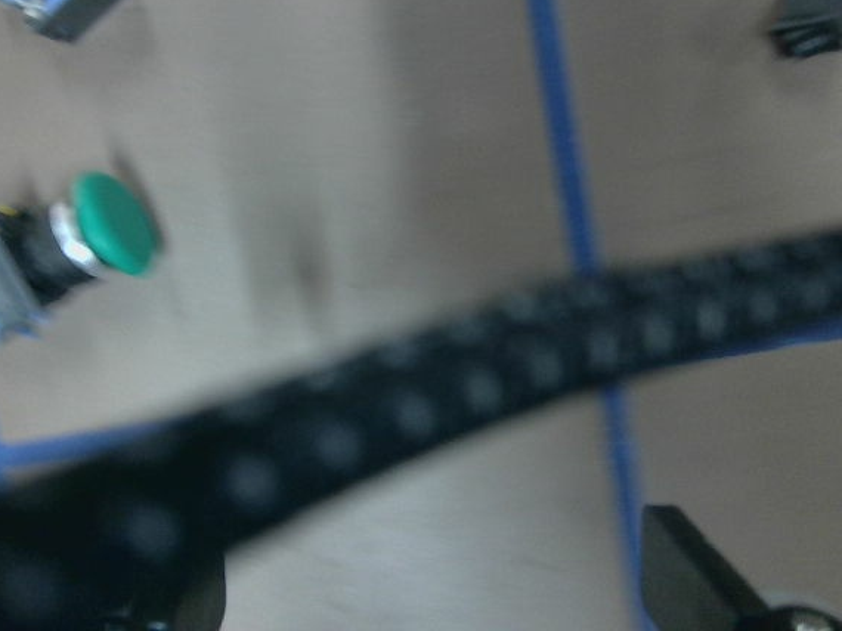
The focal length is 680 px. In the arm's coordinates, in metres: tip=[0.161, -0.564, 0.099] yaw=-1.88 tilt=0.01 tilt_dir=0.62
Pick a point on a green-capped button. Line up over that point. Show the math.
Green-capped button: pixel (114, 223)
Going straight down, the gripper lands at: (411, 399)
Offset right in the image ≈ -0.100 m
Offset up in the image ≈ 0.071 m
Image right, in the arm's axes = (cos(yaw), sin(yaw)) = (cos(-1.88), sin(-1.88)) = (-0.304, -0.953)
Image up, in the arm's axes = (-sin(yaw), cos(yaw)) = (0.953, -0.304)
Move = offset right * image right + offset up * image up = -0.100 * (-0.304, -0.953) + 0.071 * (0.953, -0.304) = (0.098, 0.074) m
Goal = tip + move = (0.161, -0.564) + (0.098, 0.074) = (0.259, -0.490) m
Distance to move = sqrt(0.098^2 + 0.074^2) = 0.123 m
Lined up already (within 0.02 m)? 0.123 >= 0.02, so no
